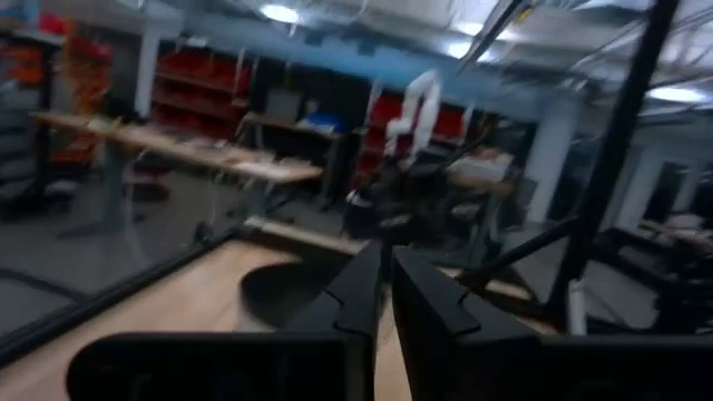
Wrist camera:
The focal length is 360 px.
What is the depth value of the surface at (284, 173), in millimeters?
It's about 2214 mm away.
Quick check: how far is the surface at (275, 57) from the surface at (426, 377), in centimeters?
I get 500.4 cm.
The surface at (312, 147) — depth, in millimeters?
4302 mm, roughly.
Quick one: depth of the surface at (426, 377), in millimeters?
Close to 77 mm.
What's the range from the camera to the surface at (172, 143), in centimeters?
Around 239.0 cm.
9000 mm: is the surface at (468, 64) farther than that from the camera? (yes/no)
No
